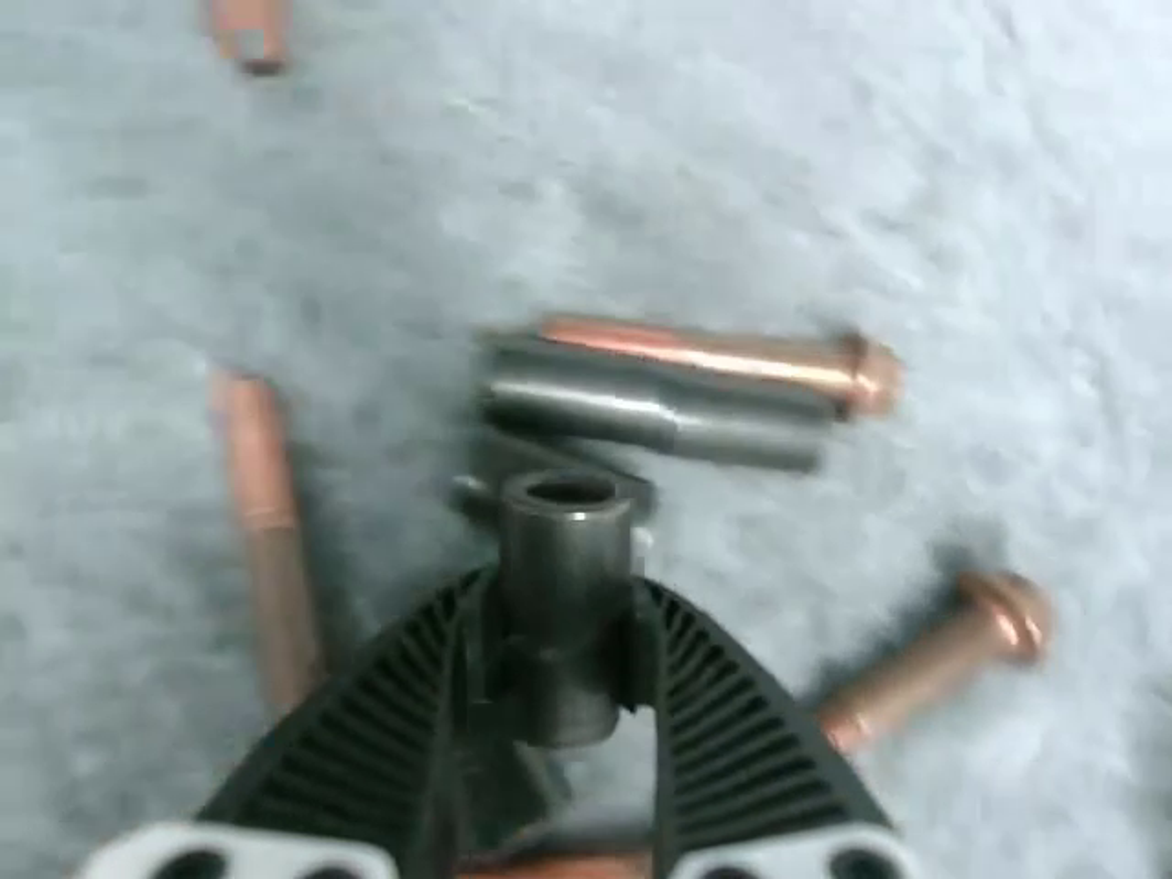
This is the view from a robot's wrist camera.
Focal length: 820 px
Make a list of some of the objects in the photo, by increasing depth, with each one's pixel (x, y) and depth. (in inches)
copper metal pin: [292, 661]; 5.0 in
copper metal pin: [1004, 616]; 6.2 in
copper metal pin: [859, 374]; 6.6 in

